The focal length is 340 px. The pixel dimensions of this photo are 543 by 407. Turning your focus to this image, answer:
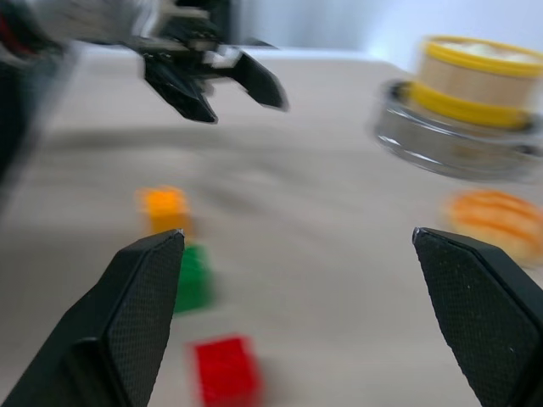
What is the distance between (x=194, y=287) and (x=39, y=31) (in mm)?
278

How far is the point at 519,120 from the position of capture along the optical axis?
1.425ft

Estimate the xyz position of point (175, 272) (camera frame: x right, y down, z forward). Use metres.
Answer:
(-0.025, 0.019, 0.092)

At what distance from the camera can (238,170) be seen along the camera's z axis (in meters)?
0.381

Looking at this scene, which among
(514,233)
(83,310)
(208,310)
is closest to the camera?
(83,310)

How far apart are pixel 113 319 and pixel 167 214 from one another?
208 mm

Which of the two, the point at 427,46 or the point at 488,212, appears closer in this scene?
the point at 488,212

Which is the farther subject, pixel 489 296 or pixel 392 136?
pixel 392 136

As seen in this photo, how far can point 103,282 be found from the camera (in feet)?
0.222

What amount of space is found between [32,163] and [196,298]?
26.7cm

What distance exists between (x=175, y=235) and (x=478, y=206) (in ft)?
1.055

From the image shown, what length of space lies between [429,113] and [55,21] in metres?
0.425

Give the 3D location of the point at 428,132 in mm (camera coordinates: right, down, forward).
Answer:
(204, -90, 425)

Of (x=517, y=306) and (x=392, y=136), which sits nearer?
(x=517, y=306)

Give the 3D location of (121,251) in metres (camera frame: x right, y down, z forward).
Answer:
(-0.034, 0.011, 0.078)

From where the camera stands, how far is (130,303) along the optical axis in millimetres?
64

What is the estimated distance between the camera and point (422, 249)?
0.320ft

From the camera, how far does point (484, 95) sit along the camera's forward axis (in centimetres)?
40.3

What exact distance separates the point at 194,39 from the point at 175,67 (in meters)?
0.032

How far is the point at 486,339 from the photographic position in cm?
6.9

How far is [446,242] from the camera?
0.277 ft

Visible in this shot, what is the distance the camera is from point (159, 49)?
0.945ft

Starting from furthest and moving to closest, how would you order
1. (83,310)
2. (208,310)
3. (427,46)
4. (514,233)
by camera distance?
(427,46), (514,233), (208,310), (83,310)
